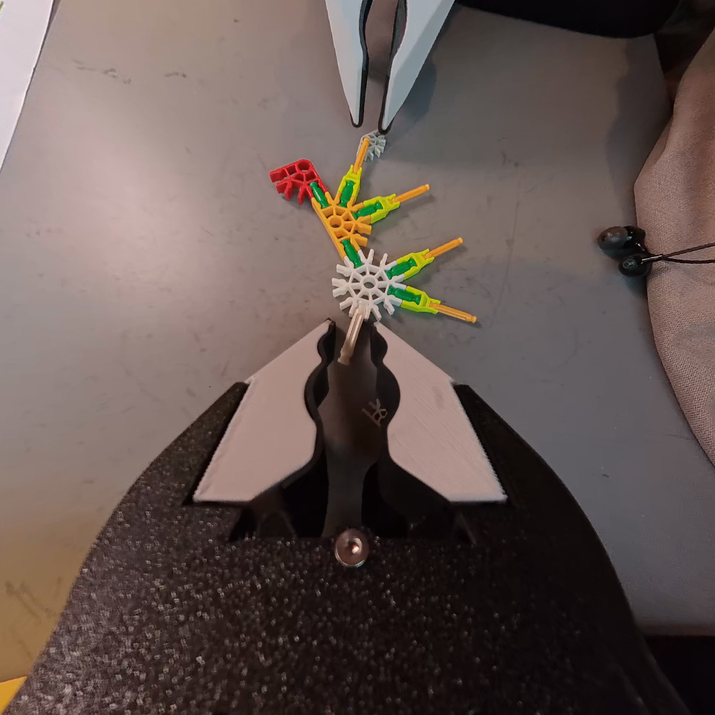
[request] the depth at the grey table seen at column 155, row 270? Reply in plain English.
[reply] Estimated at 15.6 centimeters.
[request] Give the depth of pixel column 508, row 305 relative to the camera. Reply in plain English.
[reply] 16.3 centimeters.
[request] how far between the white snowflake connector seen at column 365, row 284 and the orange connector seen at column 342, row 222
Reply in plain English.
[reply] About 3.6 centimeters apart.
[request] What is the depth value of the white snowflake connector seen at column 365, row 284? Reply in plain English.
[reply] Approximately 16.0 centimeters.
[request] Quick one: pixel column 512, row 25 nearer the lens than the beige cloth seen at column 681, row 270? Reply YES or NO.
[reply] NO
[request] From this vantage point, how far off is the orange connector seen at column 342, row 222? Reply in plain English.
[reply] Depth: 16.0 centimeters.
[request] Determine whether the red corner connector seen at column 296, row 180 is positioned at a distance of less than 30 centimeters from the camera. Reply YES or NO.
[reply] YES
